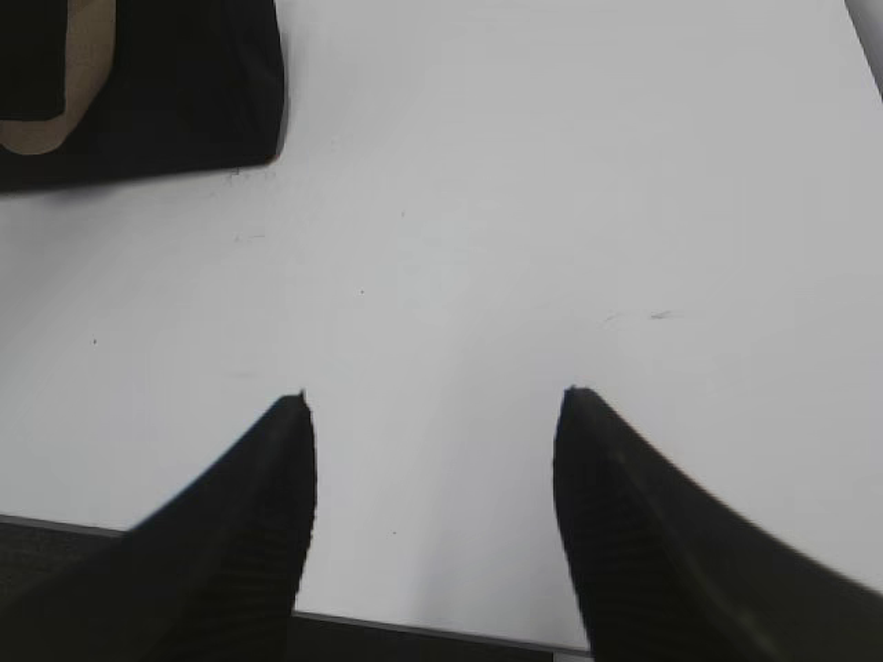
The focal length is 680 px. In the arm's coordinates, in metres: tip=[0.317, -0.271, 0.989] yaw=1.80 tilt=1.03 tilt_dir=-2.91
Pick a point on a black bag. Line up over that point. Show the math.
Black bag: pixel (166, 82)
Spot straight below the gripper: (439, 644)
Gap right in the image ~ -0.157 m
Gap up in the image ~ 0.296 m
Image right, in the arm's axes = (cos(yaw), sin(yaw)) = (cos(1.80), sin(1.80)) = (-0.227, 0.974)
Image up, in the arm's axes = (-sin(yaw), cos(yaw)) = (-0.974, -0.227)
Move = gap right * image right + gap up * image up = -0.157 * (-0.227, 0.974) + 0.296 * (-0.974, -0.227) = (-0.253, -0.220) m
Goal = tip + move = (0.317, -0.271) + (-0.253, -0.220) = (0.064, -0.491) m
Length of the move = sqrt((-0.253)**2 + (-0.220)**2) = 0.335 m
Lined up already (within 0.02 m)? 0.335 >= 0.02, so no
